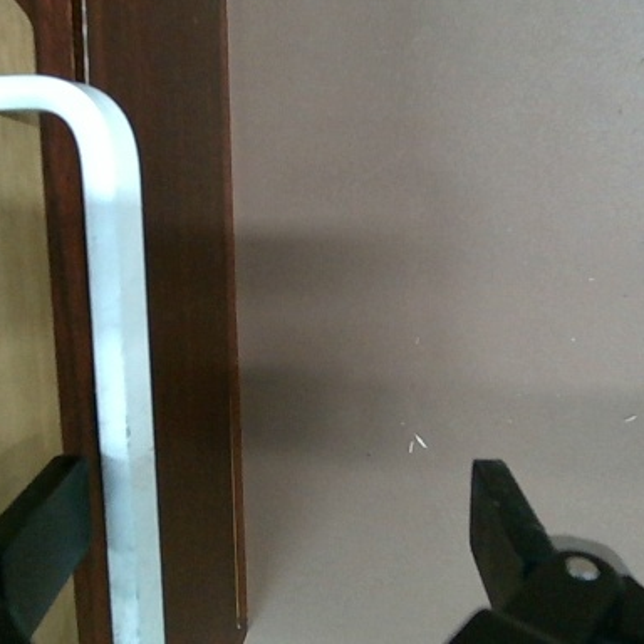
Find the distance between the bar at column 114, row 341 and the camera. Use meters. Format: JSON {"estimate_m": 0.140}
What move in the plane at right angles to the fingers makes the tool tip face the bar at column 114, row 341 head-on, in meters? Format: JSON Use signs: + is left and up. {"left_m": 0.034, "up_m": 0.044}
